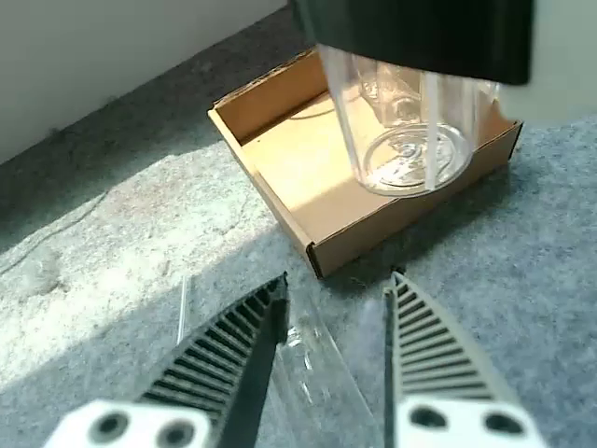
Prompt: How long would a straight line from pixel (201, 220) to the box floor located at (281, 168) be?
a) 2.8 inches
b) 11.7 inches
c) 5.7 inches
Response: a)

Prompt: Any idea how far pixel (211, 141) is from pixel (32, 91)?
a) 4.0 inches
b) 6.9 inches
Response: b)

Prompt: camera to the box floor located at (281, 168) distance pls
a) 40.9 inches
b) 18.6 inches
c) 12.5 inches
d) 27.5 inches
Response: c)

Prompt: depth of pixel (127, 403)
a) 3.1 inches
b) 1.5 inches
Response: a)

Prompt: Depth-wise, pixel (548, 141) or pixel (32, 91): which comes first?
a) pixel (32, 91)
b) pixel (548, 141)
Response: b)

